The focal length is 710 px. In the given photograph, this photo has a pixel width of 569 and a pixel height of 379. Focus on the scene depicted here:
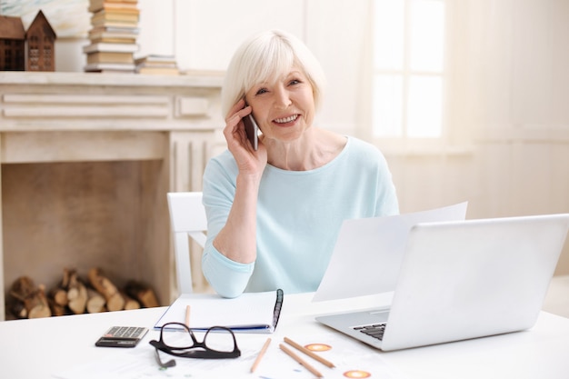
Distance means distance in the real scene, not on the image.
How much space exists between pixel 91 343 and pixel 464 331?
0.63 m

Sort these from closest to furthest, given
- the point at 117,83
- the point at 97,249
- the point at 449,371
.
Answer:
the point at 449,371 < the point at 117,83 < the point at 97,249

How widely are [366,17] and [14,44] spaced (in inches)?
67.1

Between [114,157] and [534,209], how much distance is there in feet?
8.01

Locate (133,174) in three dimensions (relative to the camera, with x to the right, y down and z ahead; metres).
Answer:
(-0.73, -0.07, 3.41)

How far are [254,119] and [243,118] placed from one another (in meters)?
0.03

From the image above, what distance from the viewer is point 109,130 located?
2914mm

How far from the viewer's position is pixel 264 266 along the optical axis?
1.77m

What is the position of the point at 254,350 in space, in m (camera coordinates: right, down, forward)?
(-0.05, 0.26, 1.15)

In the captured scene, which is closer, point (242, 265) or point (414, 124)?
point (242, 265)

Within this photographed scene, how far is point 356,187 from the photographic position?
1.86 m

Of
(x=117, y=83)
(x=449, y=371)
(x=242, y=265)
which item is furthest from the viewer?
(x=117, y=83)

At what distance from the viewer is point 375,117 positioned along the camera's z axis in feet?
12.1

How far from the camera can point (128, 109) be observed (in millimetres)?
2877

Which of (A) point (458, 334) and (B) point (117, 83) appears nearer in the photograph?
(A) point (458, 334)

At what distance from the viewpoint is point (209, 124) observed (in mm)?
3049

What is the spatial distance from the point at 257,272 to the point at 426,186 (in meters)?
2.21

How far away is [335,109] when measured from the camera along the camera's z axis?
145 inches

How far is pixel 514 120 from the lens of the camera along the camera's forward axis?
3973mm

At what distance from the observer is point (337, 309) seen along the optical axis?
56.1 inches

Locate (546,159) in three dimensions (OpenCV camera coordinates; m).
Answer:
(1.49, -0.17, 4.05)

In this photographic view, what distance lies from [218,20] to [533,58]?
5.85 feet

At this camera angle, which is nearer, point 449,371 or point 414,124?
point 449,371
